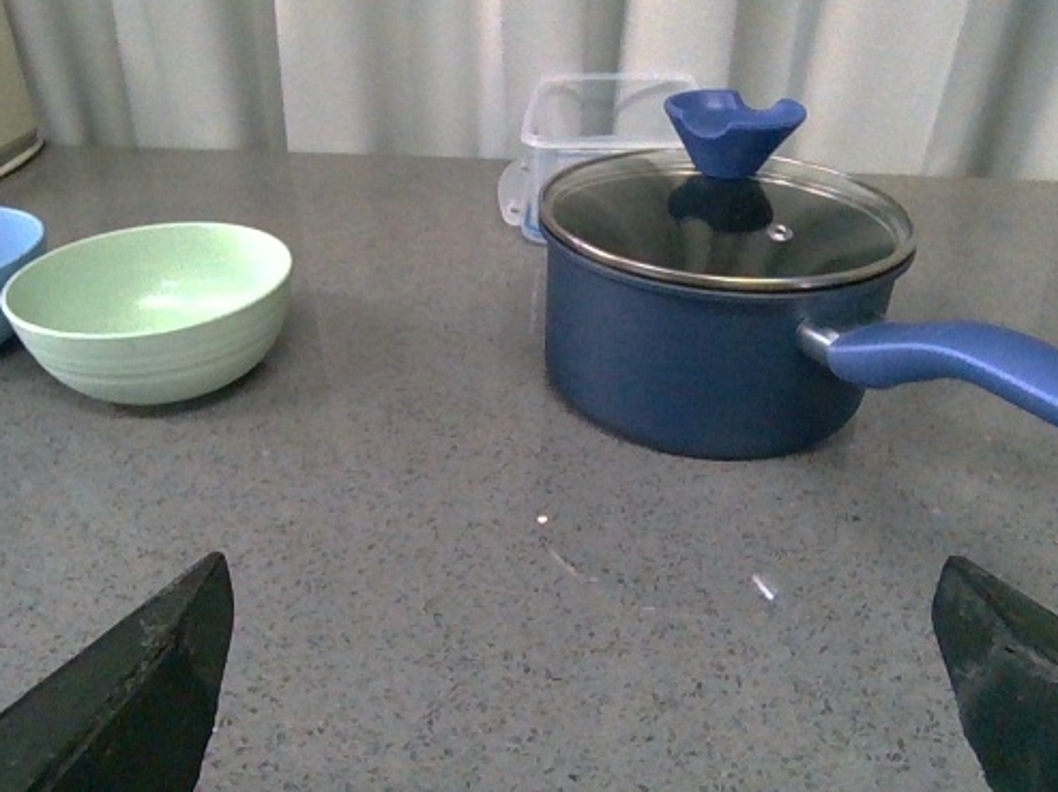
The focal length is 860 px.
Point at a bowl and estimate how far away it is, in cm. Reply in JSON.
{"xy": [144, 312], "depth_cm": 46.1}
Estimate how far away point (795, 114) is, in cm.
36.4
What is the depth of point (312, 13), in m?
0.715
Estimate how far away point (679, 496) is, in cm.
35.5
